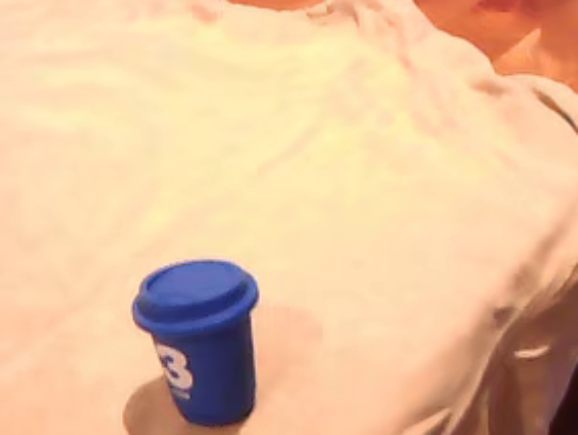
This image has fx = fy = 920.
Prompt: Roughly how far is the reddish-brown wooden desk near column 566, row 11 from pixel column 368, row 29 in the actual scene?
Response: Close to 14.7 cm.

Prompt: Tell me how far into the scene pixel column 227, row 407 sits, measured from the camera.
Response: 26.3 cm.

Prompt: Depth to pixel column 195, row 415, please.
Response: Around 26.4 cm.

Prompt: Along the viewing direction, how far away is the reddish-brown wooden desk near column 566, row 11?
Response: Approximately 56.6 cm.

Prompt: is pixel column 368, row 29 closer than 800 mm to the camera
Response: Yes

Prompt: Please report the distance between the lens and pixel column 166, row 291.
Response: Maybe 25.4 cm.

